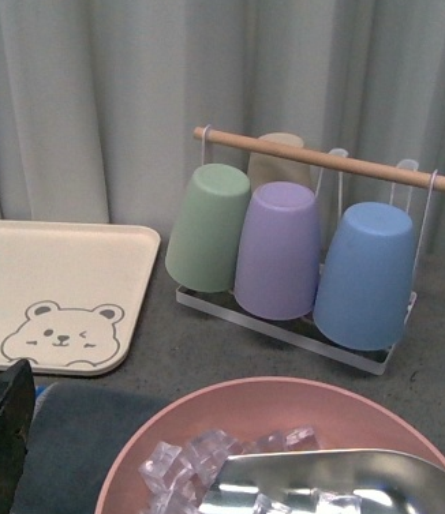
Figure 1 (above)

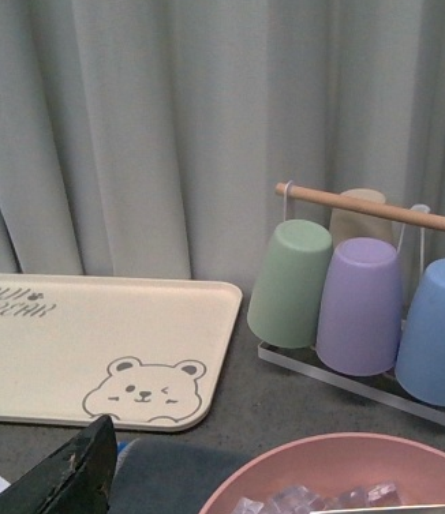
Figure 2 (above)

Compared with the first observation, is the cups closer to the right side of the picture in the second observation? Yes
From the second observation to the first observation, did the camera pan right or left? Right
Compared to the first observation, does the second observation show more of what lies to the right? No
